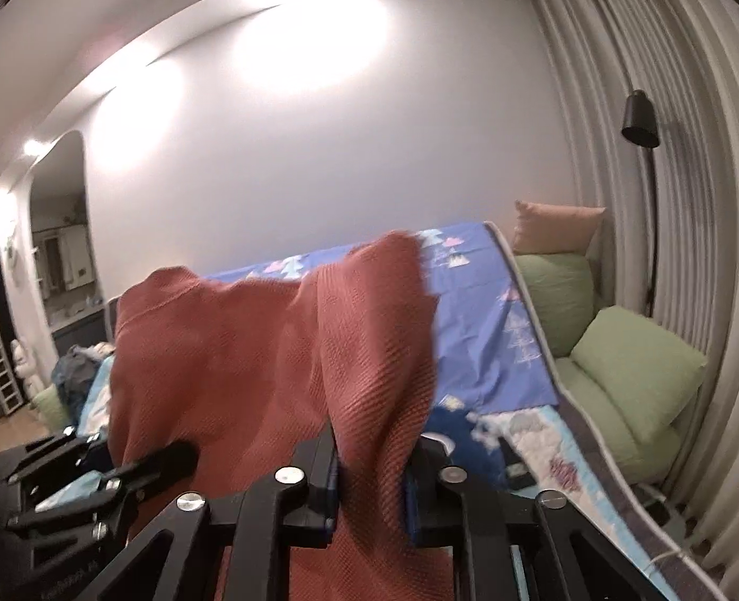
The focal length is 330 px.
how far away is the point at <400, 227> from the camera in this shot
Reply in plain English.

Approximately 4.5 ft.

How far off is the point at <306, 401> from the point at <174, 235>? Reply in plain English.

Around 5.6 ft.

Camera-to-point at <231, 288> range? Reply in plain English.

The depth is 0.6 ft.

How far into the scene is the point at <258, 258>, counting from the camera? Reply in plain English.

I'd say 4.8 ft.

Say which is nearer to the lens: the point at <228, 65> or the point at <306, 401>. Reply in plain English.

The point at <306, 401> is closer to the camera.

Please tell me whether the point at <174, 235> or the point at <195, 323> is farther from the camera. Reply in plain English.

The point at <174, 235> is the more distant one.

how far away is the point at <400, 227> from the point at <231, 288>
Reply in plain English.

I get 4.2 ft.

